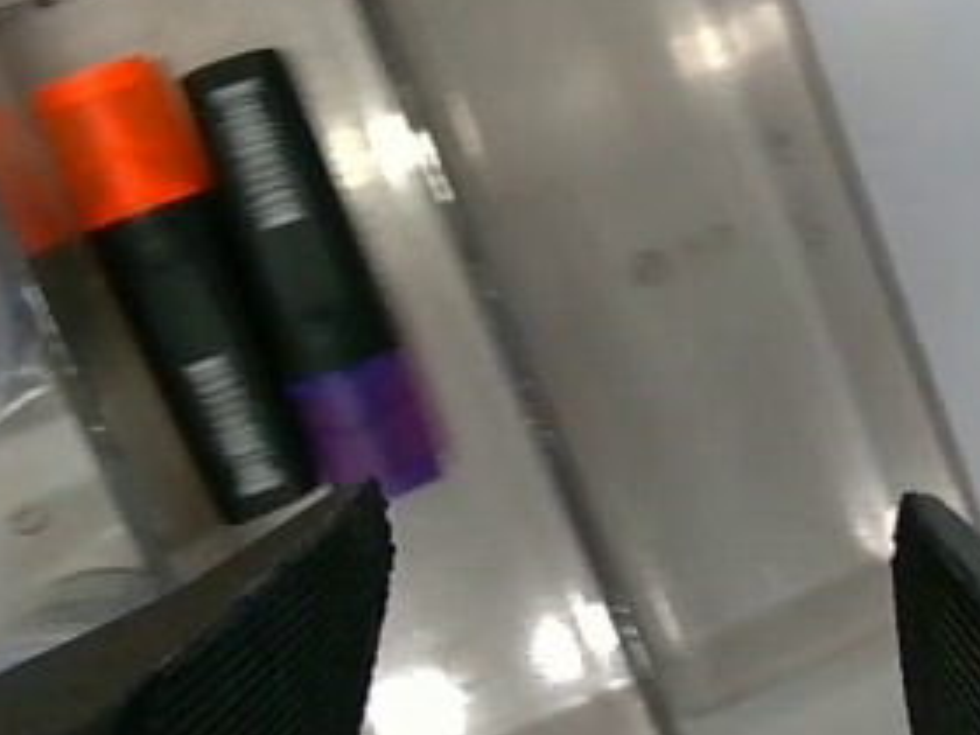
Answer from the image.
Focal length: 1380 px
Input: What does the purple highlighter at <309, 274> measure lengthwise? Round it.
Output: 10 cm
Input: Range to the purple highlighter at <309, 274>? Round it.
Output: 30 cm
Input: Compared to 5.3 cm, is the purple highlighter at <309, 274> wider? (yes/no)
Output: no
